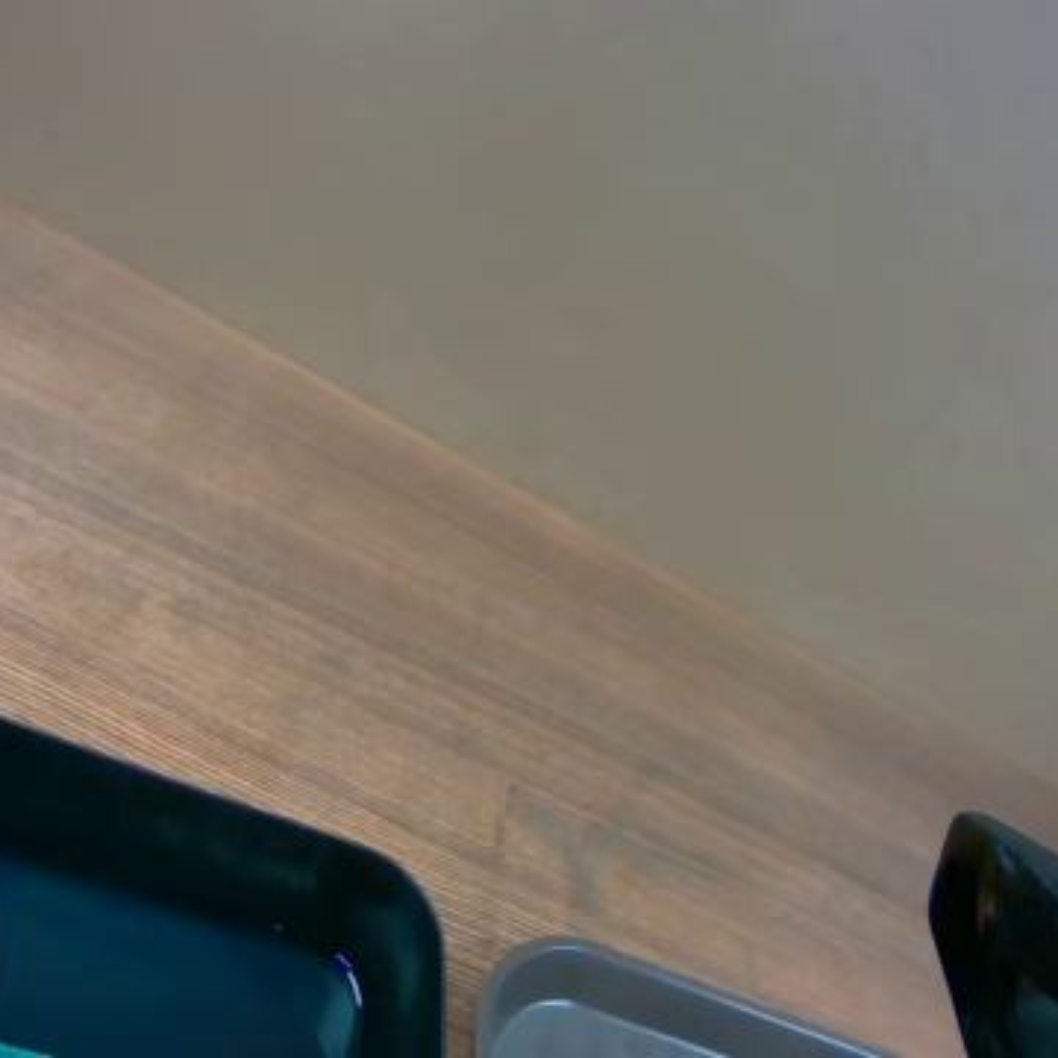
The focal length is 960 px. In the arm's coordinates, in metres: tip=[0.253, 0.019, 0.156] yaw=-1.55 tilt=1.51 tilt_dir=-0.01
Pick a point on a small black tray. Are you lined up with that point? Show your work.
Small black tray: pixel (207, 930)
Going straight down, the gripper lands: below the picture
Offset right in the picture ≈ 0.014 m
Offset up in the picture ≈ 0.109 m
Picture right, in the arm's axes = (cos(yaw), sin(yaw)) = (cos(-1.55), sin(-1.55)) = (0.021, -1.000)
Picture up, in the arm's axes = (-sin(yaw), cos(yaw)) = (1.000, 0.021)
Move = offset right · picture right + offset up · picture up = 0.014 · (0.021, -1.000) + 0.109 · (1.000, 0.021) = (0.109, -0.012) m
Target = tip + move = (0.253, 0.019) + (0.109, -0.012) = (0.362, 0.007) m
Distance to move = √(0.109² + (-0.012)²) = 0.110 m
Lined up (within 0.02 m)? 0.110 ≥ 0.02, so no
